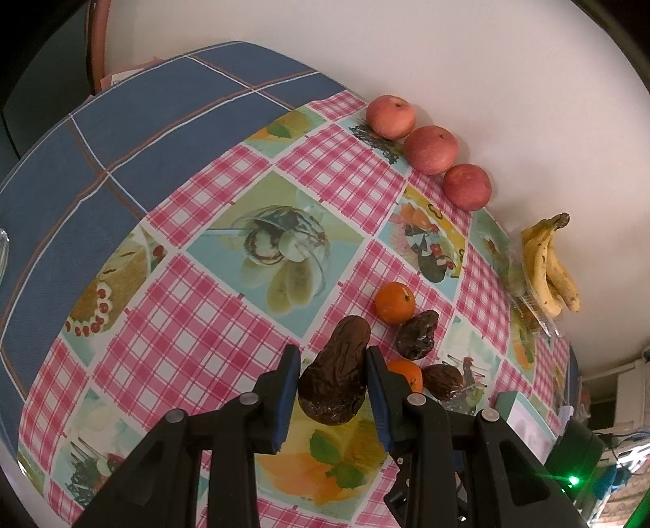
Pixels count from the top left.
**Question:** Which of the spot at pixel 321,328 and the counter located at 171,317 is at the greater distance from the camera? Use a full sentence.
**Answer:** When the spot at pixel 321,328 and the counter located at 171,317 are compared by camera distance, the farther is the spot at pixel 321,328.

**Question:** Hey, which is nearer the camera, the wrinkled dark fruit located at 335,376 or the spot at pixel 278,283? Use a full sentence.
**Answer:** Of the wrinkled dark fruit located at 335,376 and the spot at pixel 278,283, nearest the camera position is the wrinkled dark fruit located at 335,376.

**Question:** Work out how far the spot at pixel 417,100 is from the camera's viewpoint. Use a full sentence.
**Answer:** The spot at pixel 417,100 appears at a camera distance of 30.9 cm.

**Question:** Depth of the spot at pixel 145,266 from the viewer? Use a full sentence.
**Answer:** The spot at pixel 145,266 lies at roughly 15.2 cm from the camera.

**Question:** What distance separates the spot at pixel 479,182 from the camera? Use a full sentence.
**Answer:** From the viewpoint of this photo, the spot at pixel 479,182 is 28.6 cm away.

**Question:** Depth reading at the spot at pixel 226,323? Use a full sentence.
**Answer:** The range from the camera to the spot at pixel 226,323 is 16.7 cm.

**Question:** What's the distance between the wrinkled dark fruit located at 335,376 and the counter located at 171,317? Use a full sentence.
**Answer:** The wrinkled dark fruit located at 335,376 and the counter located at 171,317 are 12.6 cm apart.

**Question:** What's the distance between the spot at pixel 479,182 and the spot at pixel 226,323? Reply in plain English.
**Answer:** Straight-line distance, the spot at pixel 479,182 to the spot at pixel 226,323: 35.4 cm.

